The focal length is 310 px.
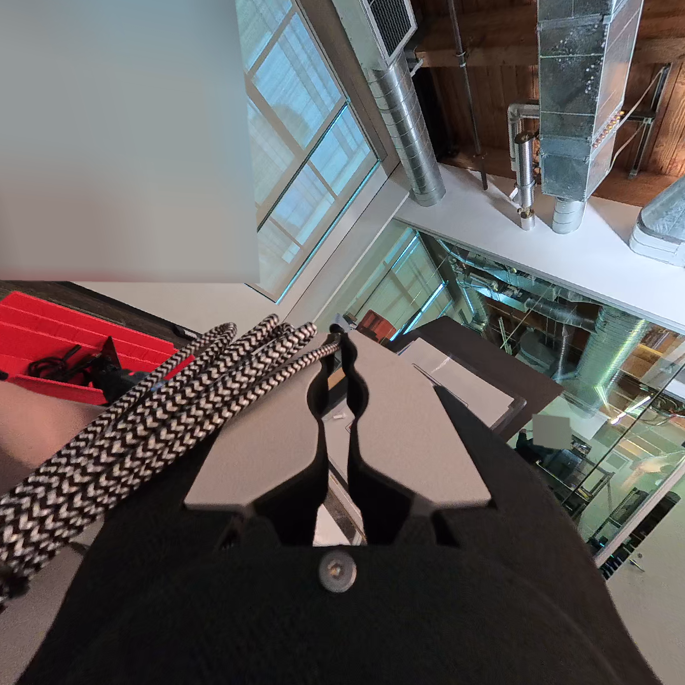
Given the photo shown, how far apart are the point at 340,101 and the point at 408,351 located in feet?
11.217

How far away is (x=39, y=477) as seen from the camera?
0.069 metres

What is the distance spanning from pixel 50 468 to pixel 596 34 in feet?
7.462

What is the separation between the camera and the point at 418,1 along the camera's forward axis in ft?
8.495

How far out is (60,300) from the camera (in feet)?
7.113

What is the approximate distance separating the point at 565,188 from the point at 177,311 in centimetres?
336.0

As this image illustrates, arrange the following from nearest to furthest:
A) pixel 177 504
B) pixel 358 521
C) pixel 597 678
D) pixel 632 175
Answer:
1. pixel 597 678
2. pixel 177 504
3. pixel 358 521
4. pixel 632 175

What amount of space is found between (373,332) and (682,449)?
13.015 ft

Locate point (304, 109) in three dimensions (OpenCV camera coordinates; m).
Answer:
(-0.339, -2.113, 2.945)

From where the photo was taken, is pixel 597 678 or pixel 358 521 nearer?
pixel 597 678

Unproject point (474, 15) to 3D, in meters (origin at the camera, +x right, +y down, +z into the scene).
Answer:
(0.967, -2.368, 2.372)

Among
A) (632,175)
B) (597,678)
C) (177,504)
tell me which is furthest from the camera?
(632,175)

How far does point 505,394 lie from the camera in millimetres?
506

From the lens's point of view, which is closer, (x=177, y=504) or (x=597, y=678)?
(x=597, y=678)

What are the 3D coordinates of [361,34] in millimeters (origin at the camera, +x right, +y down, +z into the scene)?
(130, -2029, 2154)

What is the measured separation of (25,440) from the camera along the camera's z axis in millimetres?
241

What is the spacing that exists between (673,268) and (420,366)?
2.792 metres

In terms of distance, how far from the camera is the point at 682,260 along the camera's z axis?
214.6 cm

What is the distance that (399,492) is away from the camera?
0.065 meters

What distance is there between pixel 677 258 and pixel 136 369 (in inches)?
124.95

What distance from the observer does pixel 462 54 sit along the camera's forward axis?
2.195 metres

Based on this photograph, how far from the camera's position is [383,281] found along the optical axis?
4.908 metres
